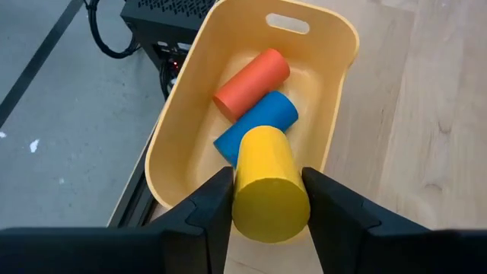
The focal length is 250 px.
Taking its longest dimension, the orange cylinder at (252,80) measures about 61mm.
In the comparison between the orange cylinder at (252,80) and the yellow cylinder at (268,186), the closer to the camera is the yellow cylinder.
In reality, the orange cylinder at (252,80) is 25mm wide.
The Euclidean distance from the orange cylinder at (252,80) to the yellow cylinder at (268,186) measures 109mm.
